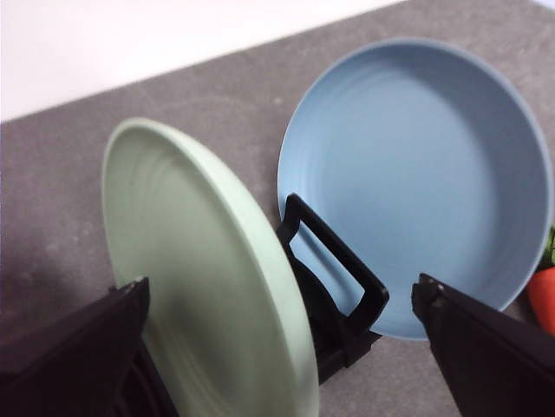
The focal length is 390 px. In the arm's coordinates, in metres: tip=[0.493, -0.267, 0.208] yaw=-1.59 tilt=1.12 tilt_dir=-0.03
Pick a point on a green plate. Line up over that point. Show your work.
Green plate: at (228, 339)
Where the gripper would land: (283, 304)
Gap right in the image ≈ -0.027 m
Gap up in the image ≈ 0.017 m (measured in the arm's xy plane; from this camera angle, the point appears below the landing spot)
Image right, in the arm's axes = (cos(yaw), sin(yaw)) = (cos(-1.59), sin(-1.59)) = (-0.019, -1.000)
Image up, in the arm's axes = (-sin(yaw), cos(yaw)) = (1.000, -0.019)
Move = gap right × image right + gap up × image up = -0.027 × (-0.019, -1.000) + 0.017 × (1.000, -0.019) = (0.018, 0.027) m
New position = tip + move = (0.493, -0.267) + (0.018, 0.027) = (0.511, -0.240) m
Length of the move = √(0.018² + 0.027²) = 0.032 m
Lined up before moving (within 0.02 m)? 0.032 ≥ 0.02, so no
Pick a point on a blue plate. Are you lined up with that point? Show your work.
Blue plate: at (414, 149)
Where the gripper would land: (283, 304)
Gap right in the image ≈ 0.093 m
Gap up in the image ≈ 0.150 m
Image right, in the arm's axes = (cos(yaw), sin(yaw)) = (cos(-1.59), sin(-1.59)) = (-0.019, -1.000)
Image up, in the arm's axes = (-sin(yaw), cos(yaw)) = (1.000, -0.019)
Move = gap right × image right + gap up × image up = 0.093 × (-0.019, -1.000) + 0.150 × (1.000, -0.019) = (0.148, -0.096) m
New position = tip + move = (0.493, -0.267) + (0.148, -0.096) = (0.641, -0.363) m
Length of the move = √(0.148² + (-0.096)²) = 0.176 m
Lined up (within 0.02 m)? 0.176 ≥ 0.02, so no
